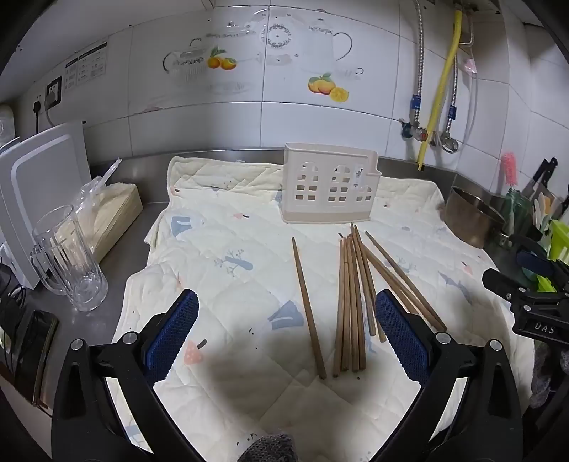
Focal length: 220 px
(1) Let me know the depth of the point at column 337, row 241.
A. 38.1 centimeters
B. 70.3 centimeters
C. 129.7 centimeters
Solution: A.
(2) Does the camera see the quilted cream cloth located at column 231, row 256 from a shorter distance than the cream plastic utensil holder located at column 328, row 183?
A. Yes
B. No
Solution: A.
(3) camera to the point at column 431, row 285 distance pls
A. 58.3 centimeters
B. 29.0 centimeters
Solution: B.
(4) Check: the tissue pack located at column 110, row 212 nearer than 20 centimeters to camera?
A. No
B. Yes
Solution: A.
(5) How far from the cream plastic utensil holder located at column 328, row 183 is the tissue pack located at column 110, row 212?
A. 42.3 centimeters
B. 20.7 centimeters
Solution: A.
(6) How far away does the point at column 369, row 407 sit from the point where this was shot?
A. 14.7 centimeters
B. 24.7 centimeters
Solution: A.
